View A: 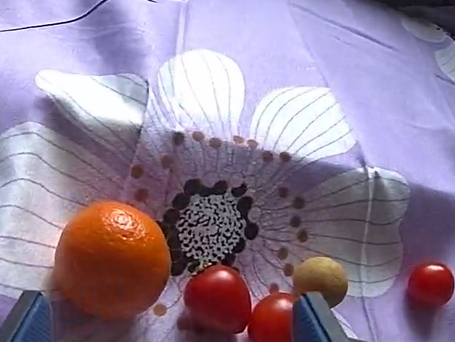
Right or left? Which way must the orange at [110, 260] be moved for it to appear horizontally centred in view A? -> right
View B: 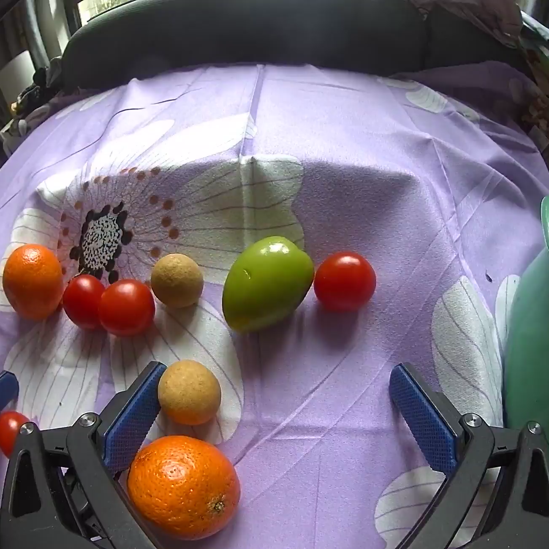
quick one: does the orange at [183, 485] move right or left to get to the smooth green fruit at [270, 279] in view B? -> right
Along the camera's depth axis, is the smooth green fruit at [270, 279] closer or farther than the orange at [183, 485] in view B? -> farther
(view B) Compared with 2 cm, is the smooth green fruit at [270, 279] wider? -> yes
